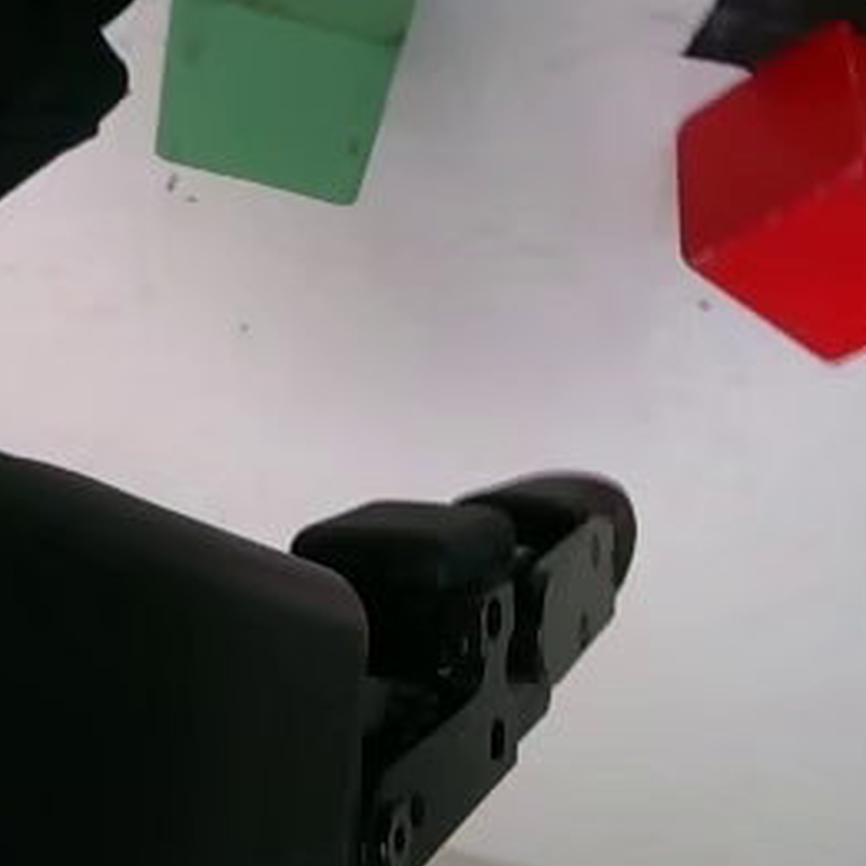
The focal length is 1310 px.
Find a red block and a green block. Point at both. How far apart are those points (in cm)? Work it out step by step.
Red block: pixel (841, 207), depth ≈ 25.4 cm
Green block: pixel (287, 34), depth ≈ 25.5 cm
Offset across the image ≈ 11.3 cm
Depth offset = 25.5 − 25.4 = 0.1 cm
Total distance = √(offset across the image² + depth offset²) = √(11.3² + 0.1²) = 11.3 cm
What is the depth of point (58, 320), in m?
0.416
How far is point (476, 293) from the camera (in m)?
0.369
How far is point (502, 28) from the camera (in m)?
0.299
